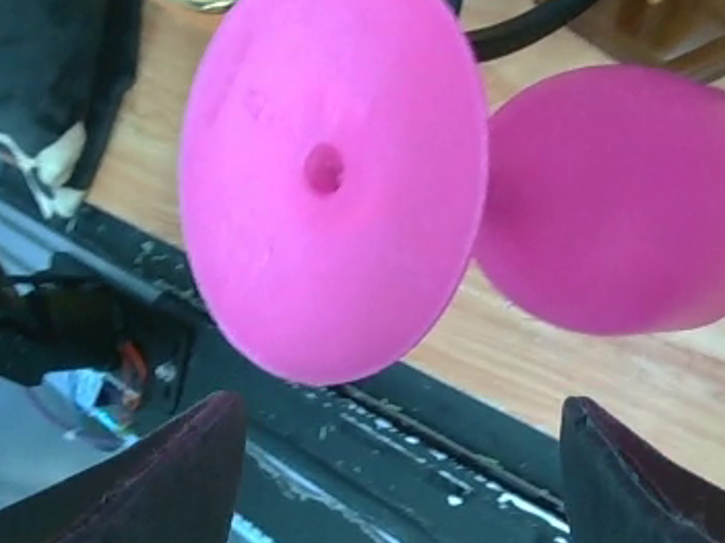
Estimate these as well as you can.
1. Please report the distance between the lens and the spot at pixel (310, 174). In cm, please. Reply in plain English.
The spot at pixel (310, 174) sits 14.3 cm from the camera.
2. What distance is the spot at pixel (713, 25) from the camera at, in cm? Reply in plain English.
Along the camera's viewing axis, the spot at pixel (713, 25) is 33.6 cm out.
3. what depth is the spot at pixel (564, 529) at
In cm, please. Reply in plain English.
From where the picture was taken, the spot at pixel (564, 529) is about 39.4 cm away.
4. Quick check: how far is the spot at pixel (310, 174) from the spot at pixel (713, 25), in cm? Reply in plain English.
The distance from the spot at pixel (310, 174) to the spot at pixel (713, 25) is 26.5 cm.
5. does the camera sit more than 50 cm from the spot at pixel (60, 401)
Yes.
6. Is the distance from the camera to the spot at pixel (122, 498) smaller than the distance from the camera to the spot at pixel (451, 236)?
Yes.
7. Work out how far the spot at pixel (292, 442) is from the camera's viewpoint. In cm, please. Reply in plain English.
The camera is separated from the spot at pixel (292, 442) by 52.5 cm.
